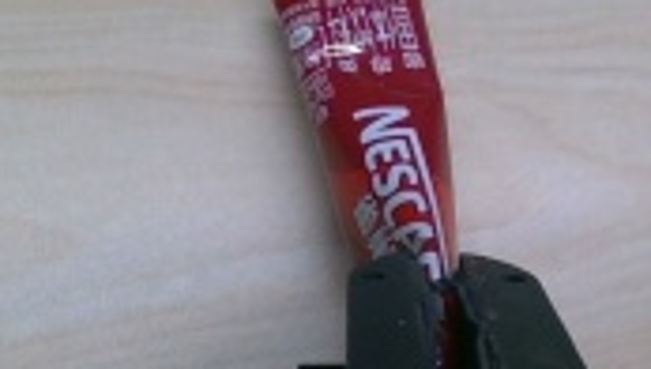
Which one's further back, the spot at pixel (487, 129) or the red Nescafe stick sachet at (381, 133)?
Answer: The spot at pixel (487, 129).
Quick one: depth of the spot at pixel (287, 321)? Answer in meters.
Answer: 0.123 meters.
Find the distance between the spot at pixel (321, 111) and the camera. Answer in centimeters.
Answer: 12.1 centimeters.
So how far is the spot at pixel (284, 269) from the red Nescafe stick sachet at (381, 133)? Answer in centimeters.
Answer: 3.0 centimeters.
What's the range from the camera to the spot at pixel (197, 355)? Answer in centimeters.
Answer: 11.9 centimeters.
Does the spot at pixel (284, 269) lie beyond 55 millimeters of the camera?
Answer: Yep.
